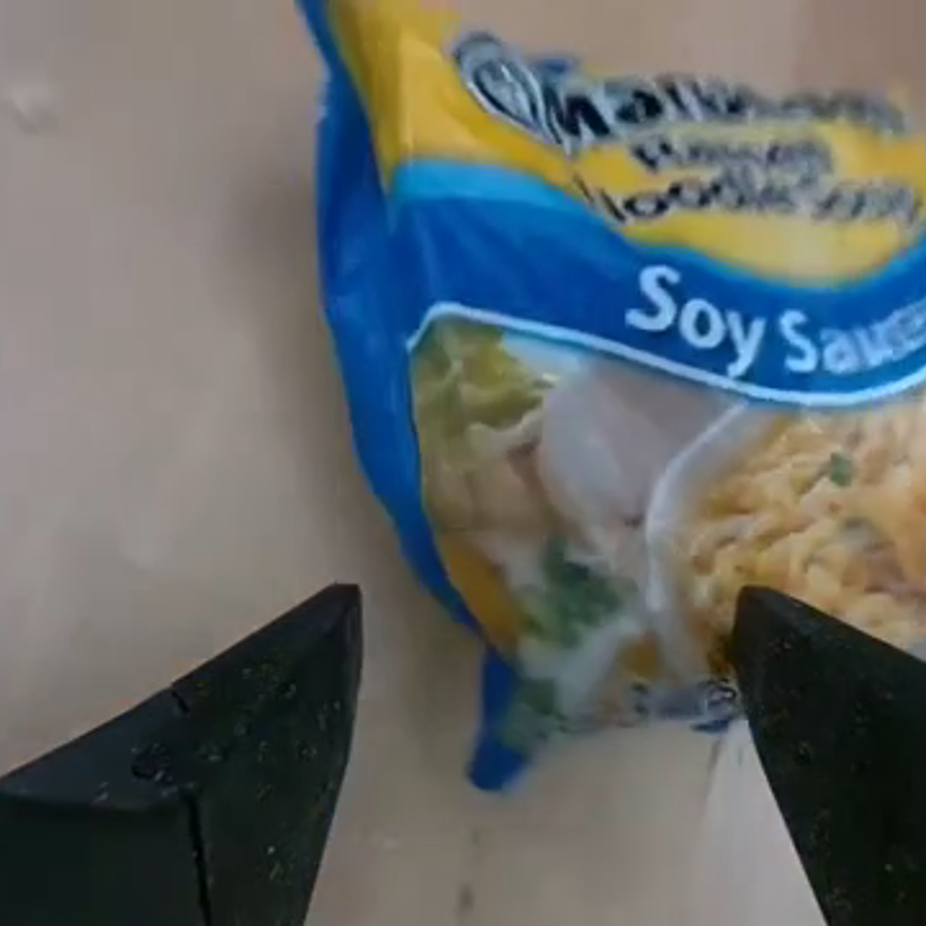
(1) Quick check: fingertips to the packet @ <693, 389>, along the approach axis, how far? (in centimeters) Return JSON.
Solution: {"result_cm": 1.2}
